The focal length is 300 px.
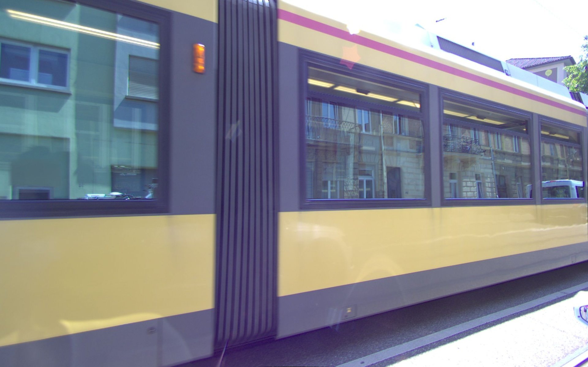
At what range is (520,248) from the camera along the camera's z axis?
4264 millimetres

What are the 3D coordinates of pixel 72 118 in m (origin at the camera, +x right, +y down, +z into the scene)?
(-1.25, -0.36, 1.69)

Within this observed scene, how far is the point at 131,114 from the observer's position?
1817mm

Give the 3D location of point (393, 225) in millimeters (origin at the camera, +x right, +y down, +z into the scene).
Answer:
(956, 375, 2951)

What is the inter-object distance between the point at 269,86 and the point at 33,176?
298 cm

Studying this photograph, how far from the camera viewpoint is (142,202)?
1.87 meters

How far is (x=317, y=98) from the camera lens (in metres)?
2.62

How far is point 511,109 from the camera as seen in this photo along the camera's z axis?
4184mm

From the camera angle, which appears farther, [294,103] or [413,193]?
[413,193]

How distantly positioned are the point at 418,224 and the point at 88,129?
2949 millimetres

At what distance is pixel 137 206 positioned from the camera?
186 cm

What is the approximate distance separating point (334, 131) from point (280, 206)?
0.82 meters

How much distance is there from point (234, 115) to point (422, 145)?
16.7 feet

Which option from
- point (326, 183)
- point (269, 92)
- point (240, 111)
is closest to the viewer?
point (240, 111)

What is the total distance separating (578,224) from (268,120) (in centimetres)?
597

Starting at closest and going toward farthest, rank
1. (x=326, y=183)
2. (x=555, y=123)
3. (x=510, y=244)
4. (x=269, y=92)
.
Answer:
(x=269, y=92) < (x=326, y=183) < (x=510, y=244) < (x=555, y=123)

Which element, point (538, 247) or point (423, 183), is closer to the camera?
point (423, 183)

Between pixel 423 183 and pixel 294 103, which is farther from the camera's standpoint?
pixel 423 183

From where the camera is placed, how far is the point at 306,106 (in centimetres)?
257

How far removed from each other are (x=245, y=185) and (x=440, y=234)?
2319 mm

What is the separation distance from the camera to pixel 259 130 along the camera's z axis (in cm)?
230

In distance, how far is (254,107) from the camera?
2261 millimetres

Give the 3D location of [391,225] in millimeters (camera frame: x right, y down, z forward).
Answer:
(934, 373, 2949)
